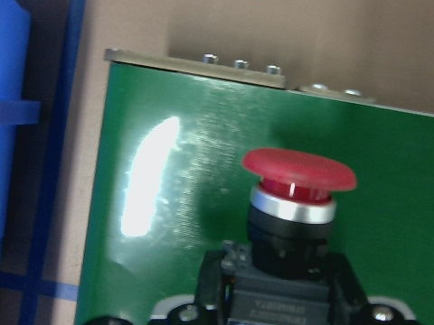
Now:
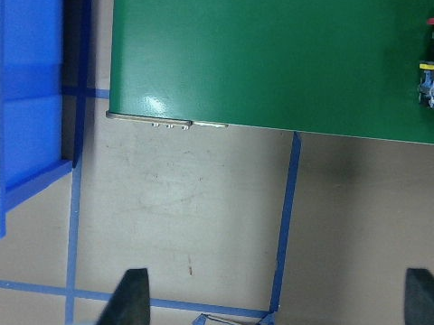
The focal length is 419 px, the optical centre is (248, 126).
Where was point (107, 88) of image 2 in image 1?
[75, 280]
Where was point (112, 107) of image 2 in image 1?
out of view
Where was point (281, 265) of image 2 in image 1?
out of view
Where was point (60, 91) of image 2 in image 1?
out of view
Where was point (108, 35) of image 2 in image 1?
[88, 193]
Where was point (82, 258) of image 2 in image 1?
out of view
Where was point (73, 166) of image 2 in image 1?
out of view
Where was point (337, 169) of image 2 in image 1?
out of view
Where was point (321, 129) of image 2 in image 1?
out of view
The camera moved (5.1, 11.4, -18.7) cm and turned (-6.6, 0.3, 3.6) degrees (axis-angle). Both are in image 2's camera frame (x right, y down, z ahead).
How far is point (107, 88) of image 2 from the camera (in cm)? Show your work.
Match in image 1: (75, 280)
Lens distortion: small
Without the rotation = (75, 280) rotated by (6.6, -0.3, -3.6) degrees = (87, 238)
Disparity in y = 238 - 88 = 150 px
Pixels from centre = 238 - 126 = 112 px
Depth = (focal length * move down - pixels from centre * move ahead) / disparity = (419 * 11.4 - 112 * (-18.7)) / 150 = (4776.6 - (-2094.4)) / 150 = 6871 / 150 = 45.8 cm
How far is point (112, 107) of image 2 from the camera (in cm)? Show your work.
Match in image 1: out of view, so can't triangulate
Depth by eye ~ 39.1 cm
